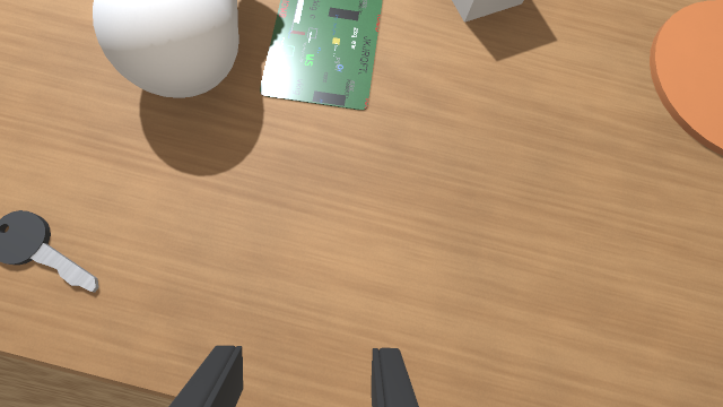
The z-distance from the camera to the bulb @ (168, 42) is 14.8 cm.
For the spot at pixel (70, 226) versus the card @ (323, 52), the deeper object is the card @ (323, 52).
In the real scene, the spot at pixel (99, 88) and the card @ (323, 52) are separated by 11.0 cm, point to point.
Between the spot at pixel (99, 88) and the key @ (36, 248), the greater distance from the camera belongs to the spot at pixel (99, 88).
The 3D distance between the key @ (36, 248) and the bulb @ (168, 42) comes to 10.3 cm.
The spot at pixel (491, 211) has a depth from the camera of 18.5 cm.
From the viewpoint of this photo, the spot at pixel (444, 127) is 19.6 cm away.
